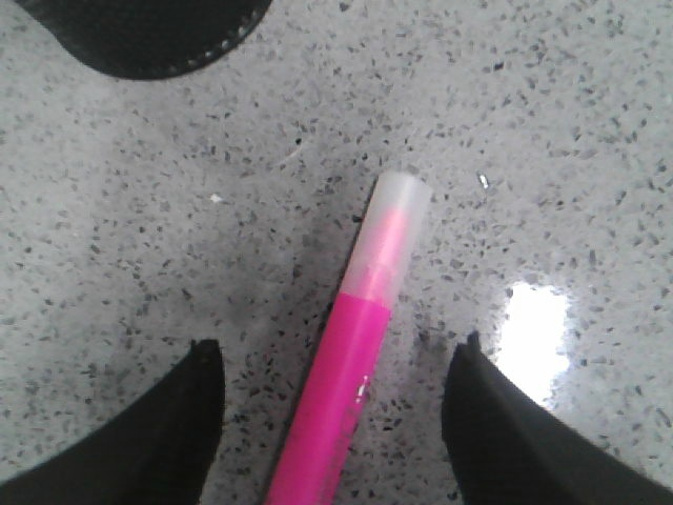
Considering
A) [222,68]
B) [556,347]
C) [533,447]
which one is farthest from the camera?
[222,68]

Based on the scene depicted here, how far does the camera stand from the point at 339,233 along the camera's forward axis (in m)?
0.150

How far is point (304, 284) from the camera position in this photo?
0.486 ft

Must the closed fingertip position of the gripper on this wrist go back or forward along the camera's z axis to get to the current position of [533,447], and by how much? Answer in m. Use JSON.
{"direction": "back", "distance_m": 0.042}

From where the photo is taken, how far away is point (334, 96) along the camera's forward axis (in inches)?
6.20

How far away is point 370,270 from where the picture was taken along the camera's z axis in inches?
5.29

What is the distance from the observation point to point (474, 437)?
0.094 meters

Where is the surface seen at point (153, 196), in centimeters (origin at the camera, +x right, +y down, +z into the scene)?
(-5.6, -1.1, 15.8)

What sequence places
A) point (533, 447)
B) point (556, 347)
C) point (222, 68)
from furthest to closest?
point (222, 68) → point (556, 347) → point (533, 447)

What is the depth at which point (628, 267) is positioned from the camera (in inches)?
5.48

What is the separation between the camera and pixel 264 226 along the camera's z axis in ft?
0.500

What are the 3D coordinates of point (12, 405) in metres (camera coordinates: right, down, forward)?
(-0.094, 0.050, 0.151)

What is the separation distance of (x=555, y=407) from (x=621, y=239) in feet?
0.158

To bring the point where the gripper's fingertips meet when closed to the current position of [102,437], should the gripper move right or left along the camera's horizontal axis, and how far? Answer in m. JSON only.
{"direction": "left", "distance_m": 0.033}

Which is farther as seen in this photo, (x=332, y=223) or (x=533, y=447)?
(x=332, y=223)

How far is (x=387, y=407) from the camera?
140 millimetres

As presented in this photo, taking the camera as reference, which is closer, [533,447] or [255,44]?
[533,447]

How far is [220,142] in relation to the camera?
159mm

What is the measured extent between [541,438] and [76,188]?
0.146 m

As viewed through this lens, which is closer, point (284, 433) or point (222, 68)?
point (284, 433)

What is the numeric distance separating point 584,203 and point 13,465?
175 millimetres

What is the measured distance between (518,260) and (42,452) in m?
0.143

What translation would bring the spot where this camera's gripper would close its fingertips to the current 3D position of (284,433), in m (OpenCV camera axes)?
(-0.014, 0.022, 0.025)

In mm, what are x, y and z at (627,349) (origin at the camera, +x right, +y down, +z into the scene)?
(75, 31, 136)

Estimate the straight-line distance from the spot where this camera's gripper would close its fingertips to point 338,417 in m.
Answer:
0.016

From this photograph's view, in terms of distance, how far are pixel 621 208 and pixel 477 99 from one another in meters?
0.050
